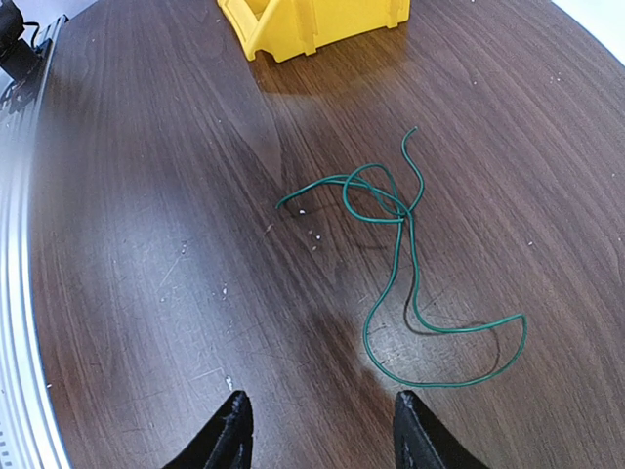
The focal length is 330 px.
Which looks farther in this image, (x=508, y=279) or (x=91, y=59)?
(x=91, y=59)

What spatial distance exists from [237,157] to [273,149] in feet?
0.10

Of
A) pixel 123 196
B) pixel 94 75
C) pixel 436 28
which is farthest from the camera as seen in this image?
pixel 94 75

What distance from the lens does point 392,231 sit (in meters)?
0.21

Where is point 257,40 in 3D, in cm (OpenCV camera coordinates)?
(-5.0, -15.9, 24.0)

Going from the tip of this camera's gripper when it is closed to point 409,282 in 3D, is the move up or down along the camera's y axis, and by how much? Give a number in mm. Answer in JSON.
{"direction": "up", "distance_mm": 23}

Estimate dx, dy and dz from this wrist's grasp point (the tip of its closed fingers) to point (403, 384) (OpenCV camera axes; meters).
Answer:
(0.050, 0.037, 0.088)

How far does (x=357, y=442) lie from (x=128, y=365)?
16.9 cm

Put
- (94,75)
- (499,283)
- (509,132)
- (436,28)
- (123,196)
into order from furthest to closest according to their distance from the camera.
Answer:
(94,75), (436,28), (123,196), (509,132), (499,283)

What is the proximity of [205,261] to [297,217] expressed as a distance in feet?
0.23

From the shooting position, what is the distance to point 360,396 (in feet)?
0.59

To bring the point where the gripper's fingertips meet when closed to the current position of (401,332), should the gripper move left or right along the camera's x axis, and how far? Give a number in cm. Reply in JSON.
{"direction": "right", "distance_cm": 5.0}

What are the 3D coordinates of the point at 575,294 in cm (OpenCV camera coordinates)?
(18.1, 4.4, 18.0)

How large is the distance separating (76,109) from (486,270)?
0.46 m

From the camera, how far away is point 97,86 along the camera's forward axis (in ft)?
1.06

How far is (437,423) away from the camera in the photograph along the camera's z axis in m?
0.07

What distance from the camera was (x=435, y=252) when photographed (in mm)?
205

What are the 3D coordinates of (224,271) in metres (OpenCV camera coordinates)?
(-0.063, 0.026, 0.219)

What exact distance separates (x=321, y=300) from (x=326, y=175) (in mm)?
88

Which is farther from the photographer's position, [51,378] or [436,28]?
[436,28]

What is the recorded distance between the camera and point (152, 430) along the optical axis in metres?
0.18

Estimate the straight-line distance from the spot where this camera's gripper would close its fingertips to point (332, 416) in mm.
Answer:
104

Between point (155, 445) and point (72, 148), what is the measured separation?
310mm

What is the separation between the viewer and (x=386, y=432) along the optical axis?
17.1 centimetres

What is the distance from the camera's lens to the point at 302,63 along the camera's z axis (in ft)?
0.91

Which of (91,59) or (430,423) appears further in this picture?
(91,59)

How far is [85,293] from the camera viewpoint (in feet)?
0.75
